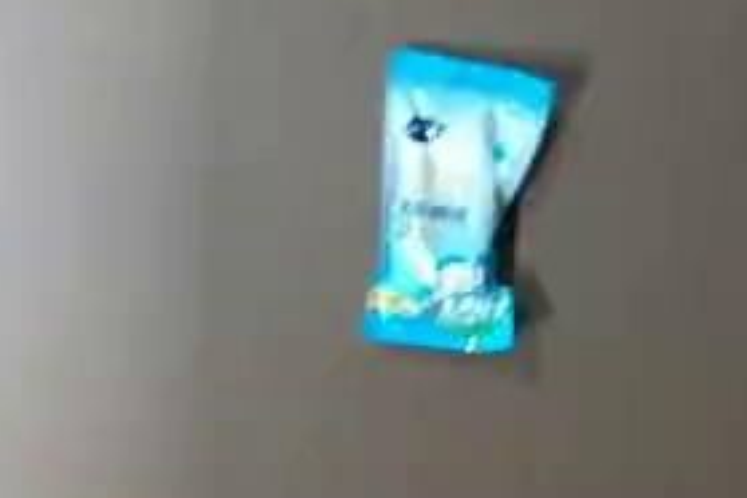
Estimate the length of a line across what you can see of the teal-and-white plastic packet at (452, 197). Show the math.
True size ≈ 17.0 cm
Edges: (427, 347), (475, 62)
Size in pixels = √((475 − 427)² + (347 − 62)²) = 289 px
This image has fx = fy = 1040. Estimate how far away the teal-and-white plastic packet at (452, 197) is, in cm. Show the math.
Distance = focal length × true size / size in pixels = 1040 × 17.0 / 289 = 61.2 cm
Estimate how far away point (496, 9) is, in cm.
59.2
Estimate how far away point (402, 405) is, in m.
0.644
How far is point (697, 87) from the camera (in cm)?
58.9
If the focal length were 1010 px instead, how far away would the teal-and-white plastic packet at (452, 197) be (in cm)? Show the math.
Distance = focal length × true size / size in pixels = 1010 × 17.0 / 289 = 59.4 cm
